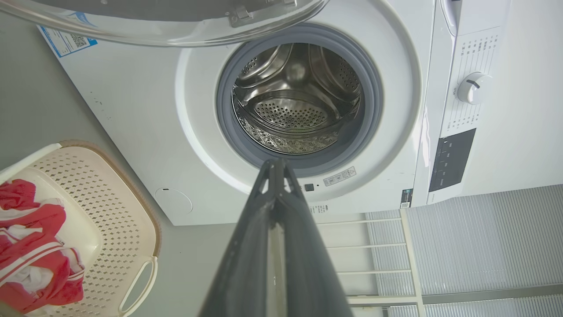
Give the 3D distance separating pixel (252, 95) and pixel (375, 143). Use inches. 20.6 in
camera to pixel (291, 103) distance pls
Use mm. 817 mm
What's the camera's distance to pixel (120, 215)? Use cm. 45.8 cm
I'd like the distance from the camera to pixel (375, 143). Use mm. 476 mm
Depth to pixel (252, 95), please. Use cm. 83.9 cm
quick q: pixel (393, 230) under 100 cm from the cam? no
